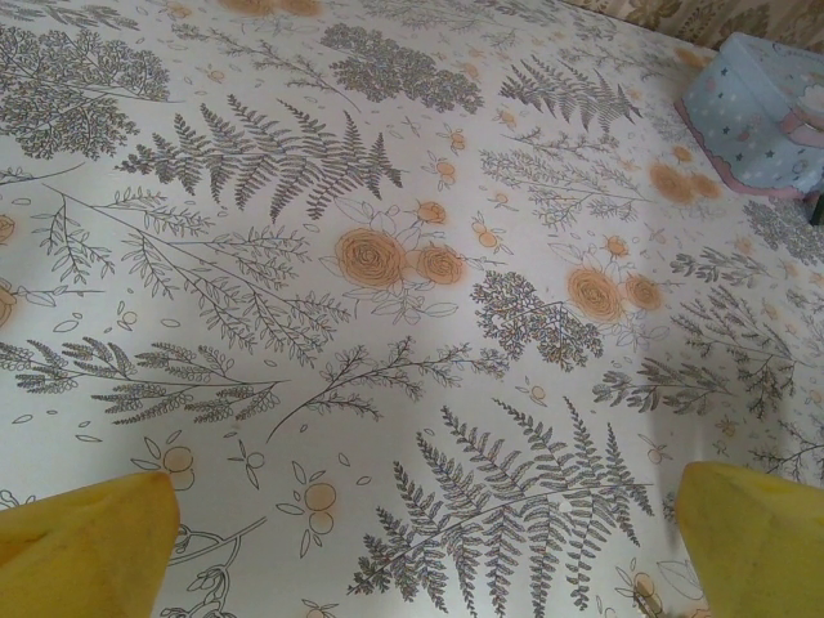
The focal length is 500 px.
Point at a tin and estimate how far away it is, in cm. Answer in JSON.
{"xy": [760, 110], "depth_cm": 42.2}
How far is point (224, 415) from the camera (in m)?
0.210
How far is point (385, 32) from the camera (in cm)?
40.2
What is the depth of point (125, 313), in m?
0.219
